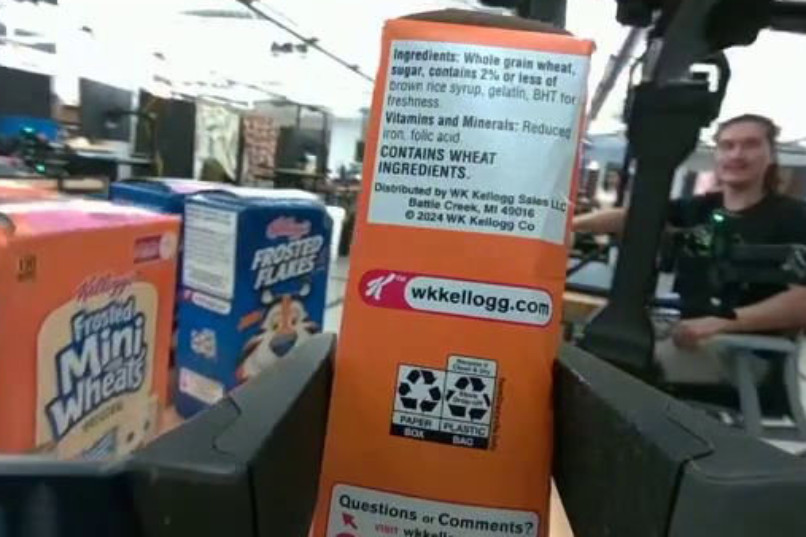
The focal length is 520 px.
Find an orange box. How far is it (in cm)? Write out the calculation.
Location: (439, 445)
Edges: (350, 276), (560, 296)
Size in pixels = sqrt((560 - 350)^2 + (296 - 276)^2) = 211 px
Actual size ≈ 3.7 cm
Distance from the camera = focal length * actual size / size in pixels = 520 * 3.7 / 211 = 9.1 cm
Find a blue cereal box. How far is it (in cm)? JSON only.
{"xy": [255, 237], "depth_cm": 24.9}
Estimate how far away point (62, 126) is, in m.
3.861
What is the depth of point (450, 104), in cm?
9.2
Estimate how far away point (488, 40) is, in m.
0.092
